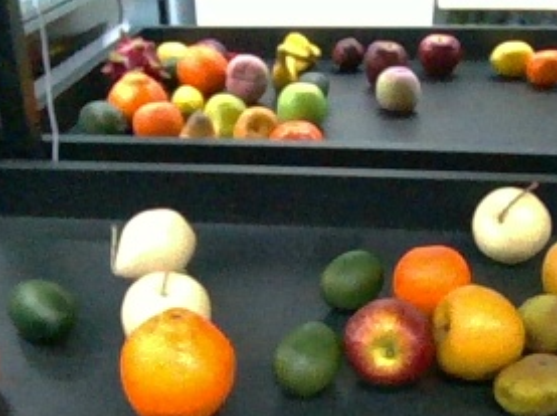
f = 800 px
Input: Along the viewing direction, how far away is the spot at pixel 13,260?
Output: ~37.9 in
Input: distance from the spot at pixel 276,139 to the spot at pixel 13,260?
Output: ~15.8 in
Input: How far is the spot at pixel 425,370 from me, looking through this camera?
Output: ~28.1 in
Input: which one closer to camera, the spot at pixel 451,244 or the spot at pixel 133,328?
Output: The spot at pixel 133,328
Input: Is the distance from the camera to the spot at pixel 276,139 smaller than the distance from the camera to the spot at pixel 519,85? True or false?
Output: True
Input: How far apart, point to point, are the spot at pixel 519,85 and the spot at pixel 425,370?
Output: ~50.2 in
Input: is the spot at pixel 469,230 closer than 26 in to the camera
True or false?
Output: False
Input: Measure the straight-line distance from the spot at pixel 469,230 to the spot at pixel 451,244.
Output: ~1.6 in
